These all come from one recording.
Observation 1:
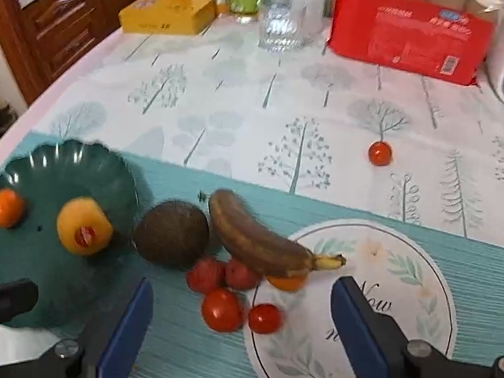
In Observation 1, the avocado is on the left.
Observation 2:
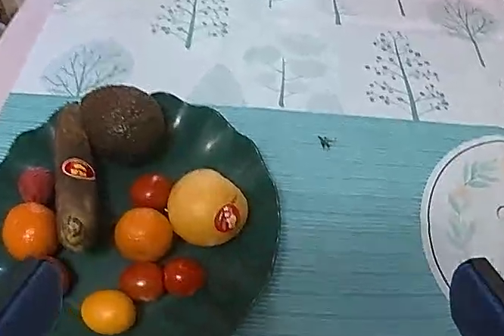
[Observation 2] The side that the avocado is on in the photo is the left.
